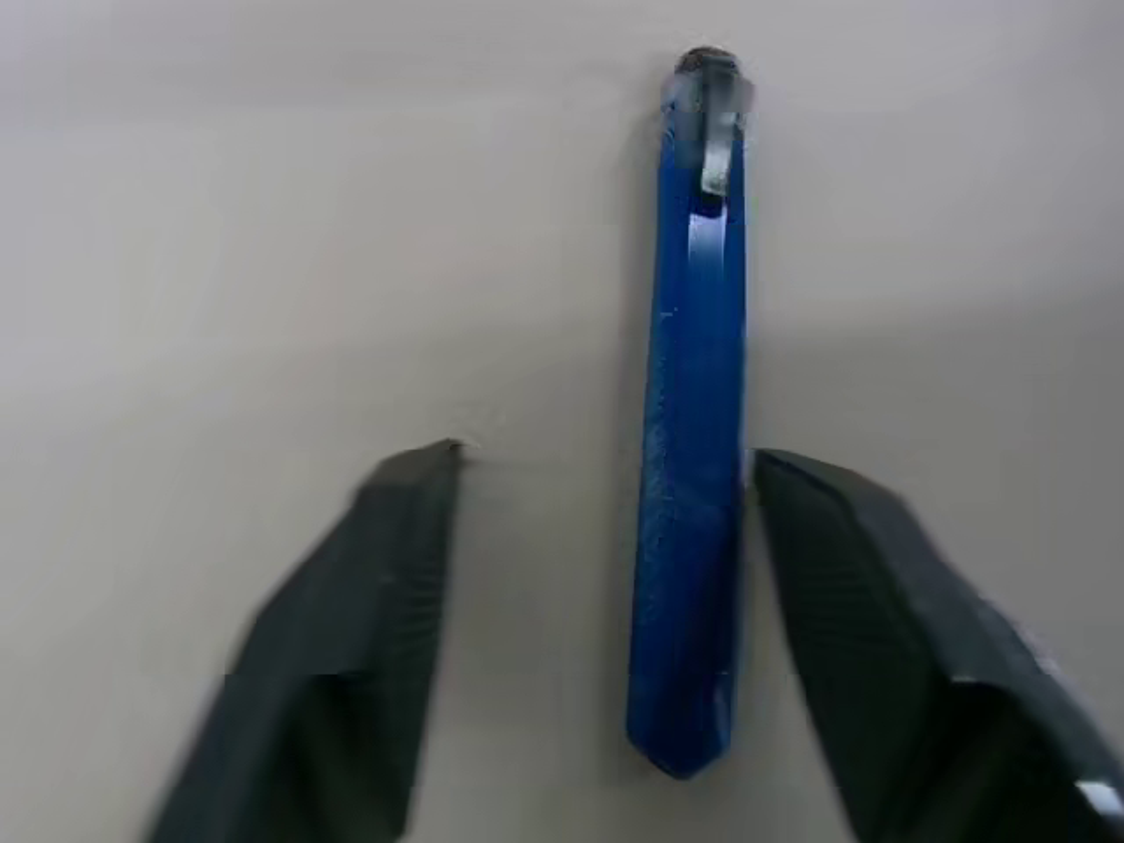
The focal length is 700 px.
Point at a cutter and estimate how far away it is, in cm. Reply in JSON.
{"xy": [689, 439], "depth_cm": 9.5}
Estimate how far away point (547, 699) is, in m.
0.091
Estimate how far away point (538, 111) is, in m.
0.117
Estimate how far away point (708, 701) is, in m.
0.089
